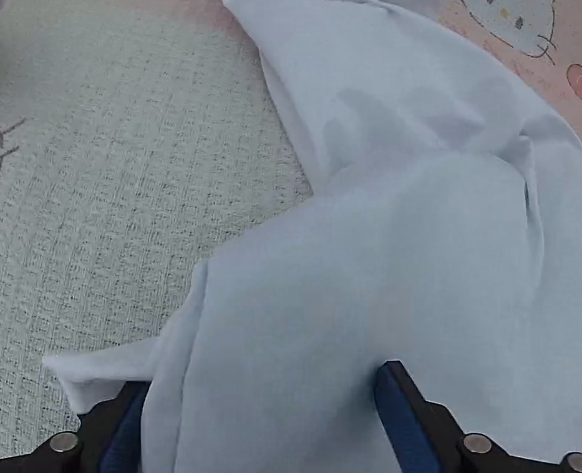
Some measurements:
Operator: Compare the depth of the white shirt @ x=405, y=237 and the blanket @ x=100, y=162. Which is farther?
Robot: The blanket is the farther one.
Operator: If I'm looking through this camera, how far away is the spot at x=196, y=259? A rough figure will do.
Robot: Around 6 inches.
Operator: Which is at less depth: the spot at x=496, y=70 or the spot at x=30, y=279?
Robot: The spot at x=30, y=279 is the nearer one.
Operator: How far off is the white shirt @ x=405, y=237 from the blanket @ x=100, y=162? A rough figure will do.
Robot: My estimate is 5 inches.
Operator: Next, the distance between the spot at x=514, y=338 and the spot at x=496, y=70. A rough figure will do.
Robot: About 5 inches, straight-line.
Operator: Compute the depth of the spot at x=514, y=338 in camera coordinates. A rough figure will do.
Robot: It's 5 inches away.
